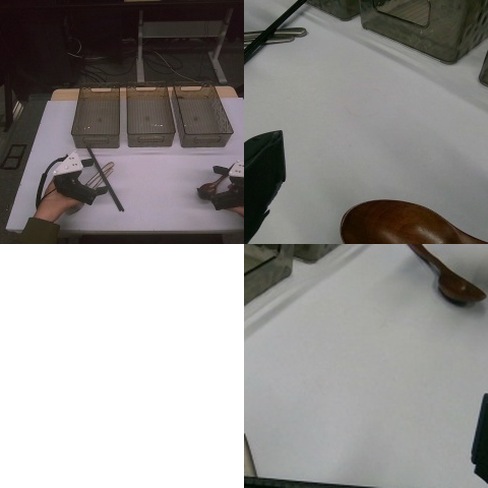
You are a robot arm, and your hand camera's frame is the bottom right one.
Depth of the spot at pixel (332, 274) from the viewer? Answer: 357 mm
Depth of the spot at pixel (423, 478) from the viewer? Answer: 188 mm
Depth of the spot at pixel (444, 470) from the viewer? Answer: 197 mm
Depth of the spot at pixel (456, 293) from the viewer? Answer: 345 mm
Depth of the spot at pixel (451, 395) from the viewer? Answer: 250 mm
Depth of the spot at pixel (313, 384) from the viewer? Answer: 223 mm
